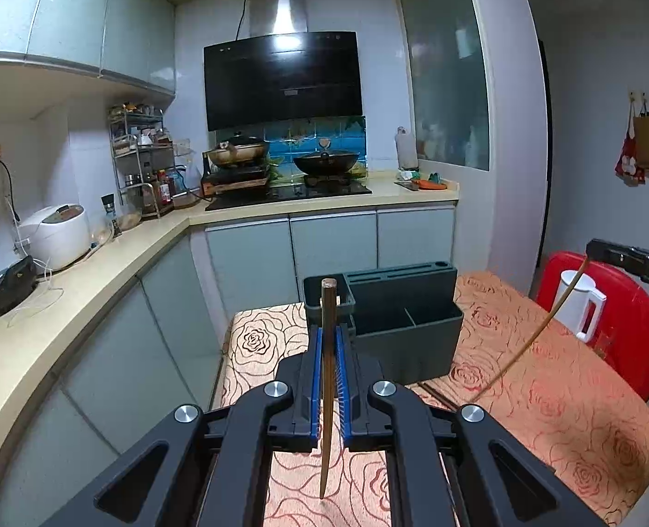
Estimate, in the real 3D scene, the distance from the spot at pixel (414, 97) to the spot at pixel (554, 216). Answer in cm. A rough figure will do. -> ~157 cm
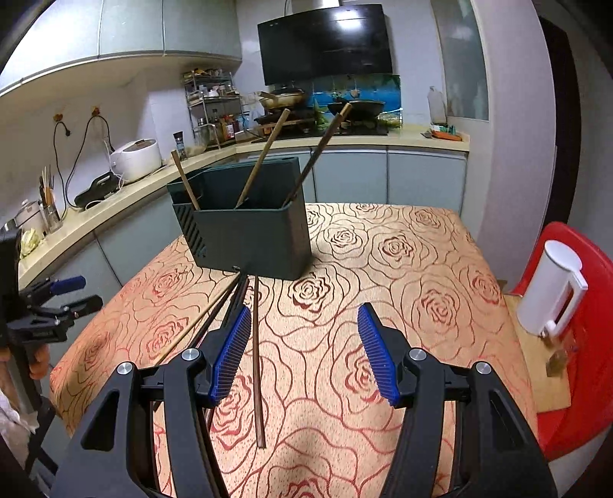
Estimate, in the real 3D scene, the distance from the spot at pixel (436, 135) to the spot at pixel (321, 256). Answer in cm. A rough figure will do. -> ~96 cm
